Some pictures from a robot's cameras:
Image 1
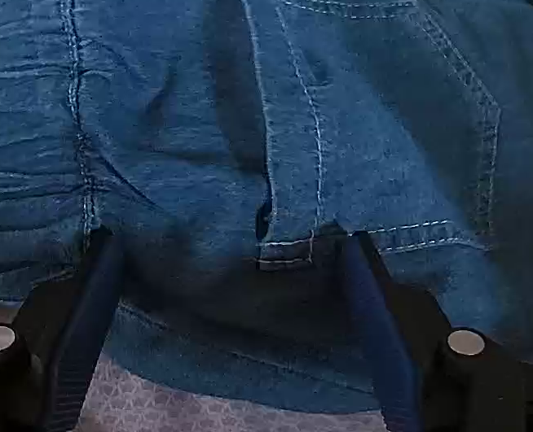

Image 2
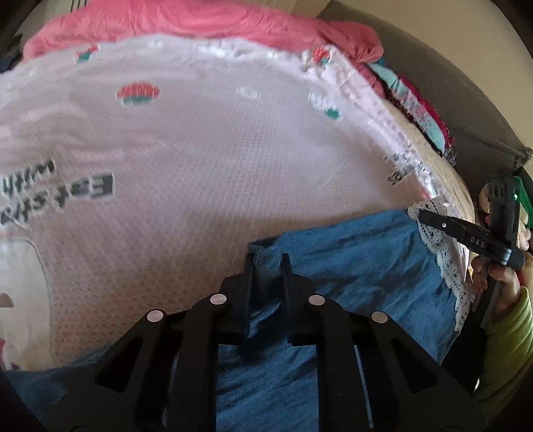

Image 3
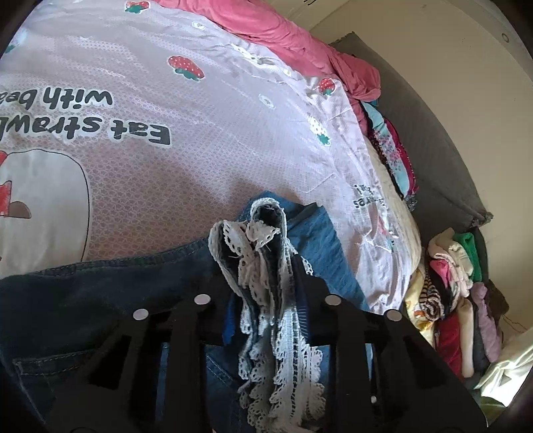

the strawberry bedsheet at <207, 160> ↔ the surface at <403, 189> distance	116 cm
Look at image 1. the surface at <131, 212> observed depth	11 cm
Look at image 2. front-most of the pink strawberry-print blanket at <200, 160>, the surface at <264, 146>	the pink strawberry-print blanket at <200, 160>
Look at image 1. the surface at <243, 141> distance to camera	12 cm
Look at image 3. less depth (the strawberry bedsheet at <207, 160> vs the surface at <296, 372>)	the surface at <296, 372>
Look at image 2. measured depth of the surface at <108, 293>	8 cm
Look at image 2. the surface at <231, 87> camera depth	25 cm
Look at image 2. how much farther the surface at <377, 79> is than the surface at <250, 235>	68 cm
